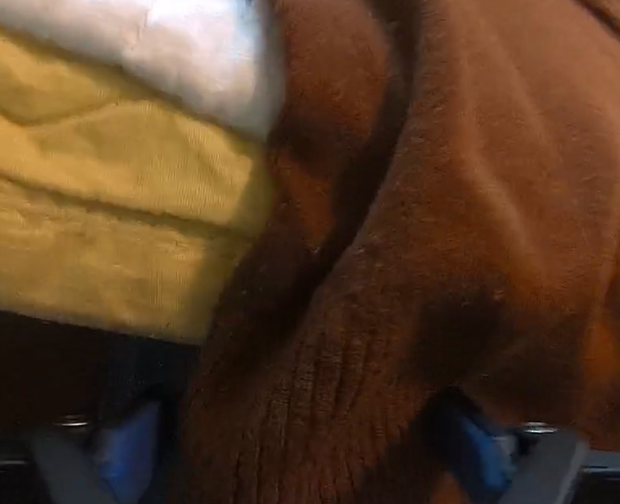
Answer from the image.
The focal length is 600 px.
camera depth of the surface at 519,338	140 mm.
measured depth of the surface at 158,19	119 mm.
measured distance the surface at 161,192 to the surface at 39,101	33 mm.
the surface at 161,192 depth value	124 mm.
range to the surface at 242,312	128 mm.
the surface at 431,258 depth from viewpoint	125 mm.
